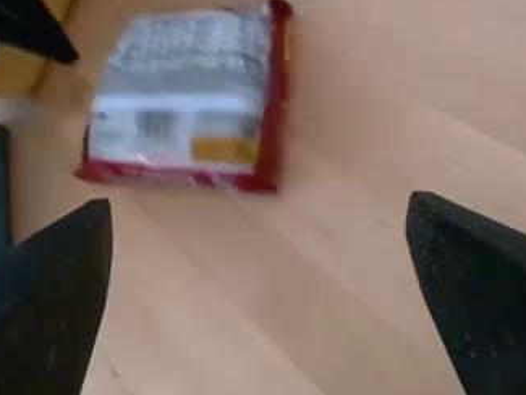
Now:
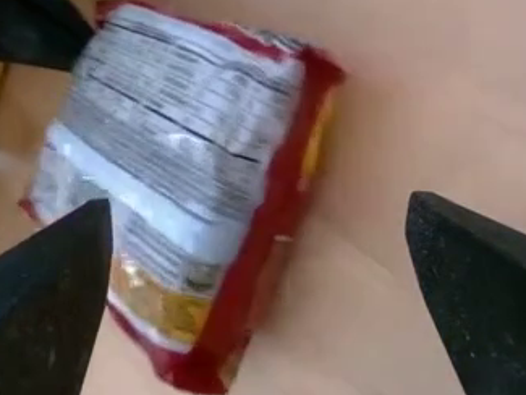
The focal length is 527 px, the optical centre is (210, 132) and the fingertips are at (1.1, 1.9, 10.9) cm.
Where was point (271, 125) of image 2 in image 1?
[263, 40]
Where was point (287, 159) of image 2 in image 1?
[275, 58]
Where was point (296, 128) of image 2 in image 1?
[276, 41]
